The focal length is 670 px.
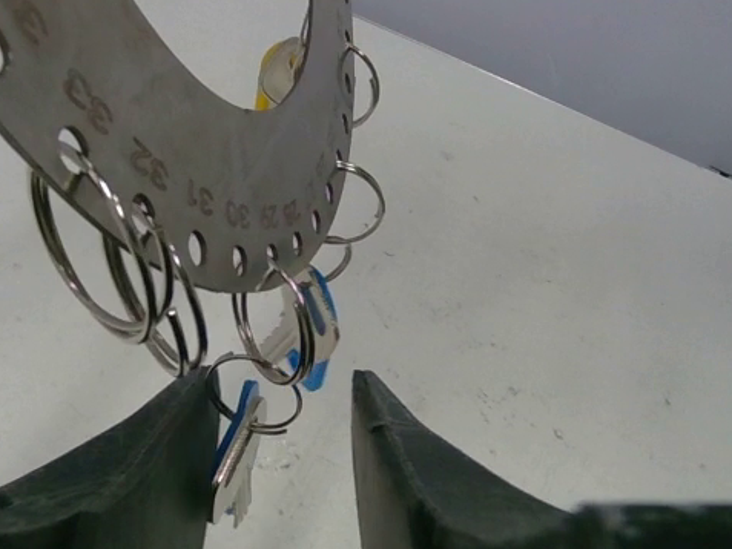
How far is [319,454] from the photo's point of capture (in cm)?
32.3

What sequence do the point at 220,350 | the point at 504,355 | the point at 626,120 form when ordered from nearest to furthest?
the point at 220,350
the point at 504,355
the point at 626,120

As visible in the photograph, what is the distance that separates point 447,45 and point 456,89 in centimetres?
15.0

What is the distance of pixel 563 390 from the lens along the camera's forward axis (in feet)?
1.318

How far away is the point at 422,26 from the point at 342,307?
1.598 ft

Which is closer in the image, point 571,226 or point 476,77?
point 571,226

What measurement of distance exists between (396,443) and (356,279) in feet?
1.070

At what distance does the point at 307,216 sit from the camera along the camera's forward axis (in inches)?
4.42

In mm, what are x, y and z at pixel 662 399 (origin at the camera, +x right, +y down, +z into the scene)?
(180, 77, 420)

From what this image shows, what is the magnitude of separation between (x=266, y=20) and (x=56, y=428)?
490mm

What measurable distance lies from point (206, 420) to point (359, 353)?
25.2 cm

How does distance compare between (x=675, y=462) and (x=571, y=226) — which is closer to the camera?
(x=675, y=462)

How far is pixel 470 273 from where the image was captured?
45.6 cm

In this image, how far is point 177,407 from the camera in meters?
0.111

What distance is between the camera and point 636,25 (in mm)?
693

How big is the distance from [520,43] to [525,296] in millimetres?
398

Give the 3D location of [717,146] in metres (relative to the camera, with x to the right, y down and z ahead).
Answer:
(0.363, -0.132, 0.729)

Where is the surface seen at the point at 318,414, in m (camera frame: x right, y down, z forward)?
(-0.025, 0.073, 0.340)

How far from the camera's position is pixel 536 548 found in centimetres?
3.9

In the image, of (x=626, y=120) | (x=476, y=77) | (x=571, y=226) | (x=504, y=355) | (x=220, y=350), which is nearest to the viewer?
(x=220, y=350)

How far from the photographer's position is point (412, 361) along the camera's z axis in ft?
1.260

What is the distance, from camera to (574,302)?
0.465 m

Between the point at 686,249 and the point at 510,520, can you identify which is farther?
the point at 686,249
